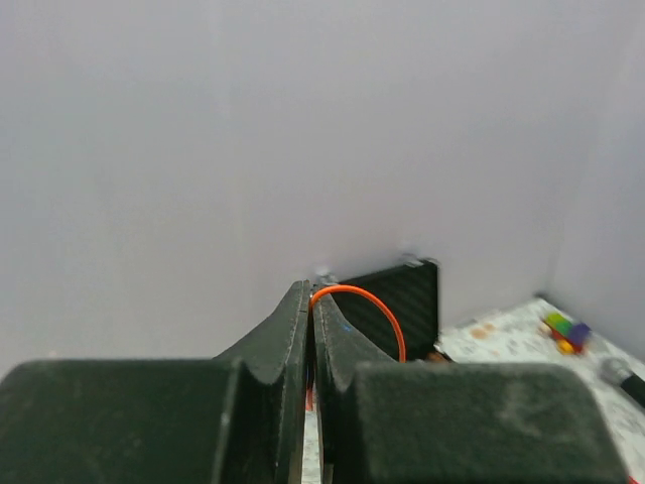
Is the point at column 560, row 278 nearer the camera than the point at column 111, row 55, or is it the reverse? the point at column 111, row 55
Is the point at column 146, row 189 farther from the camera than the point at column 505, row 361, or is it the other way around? the point at column 505, row 361
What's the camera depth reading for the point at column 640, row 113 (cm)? 79.6 cm
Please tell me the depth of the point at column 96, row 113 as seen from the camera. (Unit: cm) 48.3 cm
